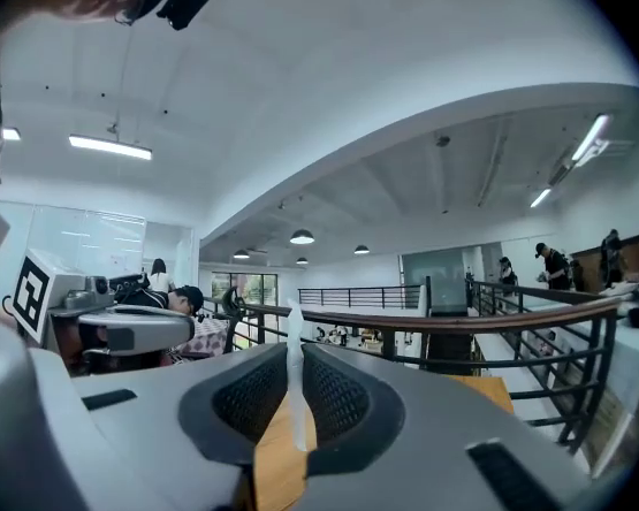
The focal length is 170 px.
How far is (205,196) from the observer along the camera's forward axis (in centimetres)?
324.5

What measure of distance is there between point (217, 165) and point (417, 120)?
3548mm

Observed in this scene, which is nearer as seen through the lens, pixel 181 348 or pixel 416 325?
pixel 416 325

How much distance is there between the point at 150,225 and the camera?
2.37 meters

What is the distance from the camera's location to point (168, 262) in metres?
2.78

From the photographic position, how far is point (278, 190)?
1.74m

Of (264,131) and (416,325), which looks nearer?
(416,325)

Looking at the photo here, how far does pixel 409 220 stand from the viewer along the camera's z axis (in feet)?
19.69

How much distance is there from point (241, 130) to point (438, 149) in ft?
11.82

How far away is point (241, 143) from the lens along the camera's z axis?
2.52 metres

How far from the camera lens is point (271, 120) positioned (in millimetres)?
1993

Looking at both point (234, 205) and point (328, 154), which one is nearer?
point (328, 154)

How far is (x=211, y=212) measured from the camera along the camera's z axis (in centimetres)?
303.8

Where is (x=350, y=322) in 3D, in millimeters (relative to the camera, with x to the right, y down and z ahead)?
(204, 429, 1071)

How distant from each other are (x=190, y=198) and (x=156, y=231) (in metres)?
0.99

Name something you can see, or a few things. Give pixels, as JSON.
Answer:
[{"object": "thin white straw", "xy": [295, 368]}]

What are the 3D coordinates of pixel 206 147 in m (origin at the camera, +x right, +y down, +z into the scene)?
(-2.004, -2.011, 2.524)

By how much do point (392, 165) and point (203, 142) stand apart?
3755 millimetres
